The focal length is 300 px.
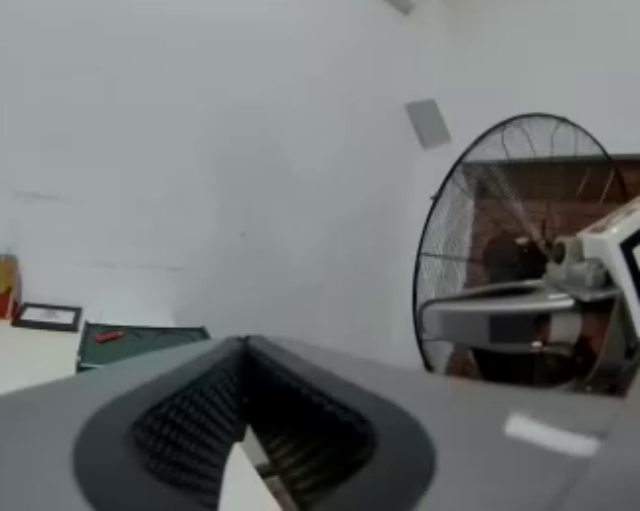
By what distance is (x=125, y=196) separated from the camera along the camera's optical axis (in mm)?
604

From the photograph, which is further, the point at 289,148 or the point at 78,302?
the point at 289,148

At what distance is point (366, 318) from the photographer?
1229mm

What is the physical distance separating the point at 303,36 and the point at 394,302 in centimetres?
110.3

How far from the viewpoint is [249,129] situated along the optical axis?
78.0 cm

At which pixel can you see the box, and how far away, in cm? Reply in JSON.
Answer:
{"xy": [141, 338], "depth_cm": 48.2}

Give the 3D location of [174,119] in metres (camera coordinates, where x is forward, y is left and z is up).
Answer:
(0.639, 0.359, 0.346)

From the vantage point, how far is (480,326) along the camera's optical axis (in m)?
0.20

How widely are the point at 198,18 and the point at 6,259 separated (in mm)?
800

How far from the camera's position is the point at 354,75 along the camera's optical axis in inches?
39.38

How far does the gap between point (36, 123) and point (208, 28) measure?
1.755 ft

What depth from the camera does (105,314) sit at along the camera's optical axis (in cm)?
63.0

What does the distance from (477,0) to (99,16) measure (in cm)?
151.9

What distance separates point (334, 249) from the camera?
105.4 cm

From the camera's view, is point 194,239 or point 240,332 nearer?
point 194,239

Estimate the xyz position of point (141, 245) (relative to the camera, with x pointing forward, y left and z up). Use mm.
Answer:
(655, 439, 12)

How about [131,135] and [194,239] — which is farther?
[194,239]

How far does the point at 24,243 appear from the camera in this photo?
1.540 ft
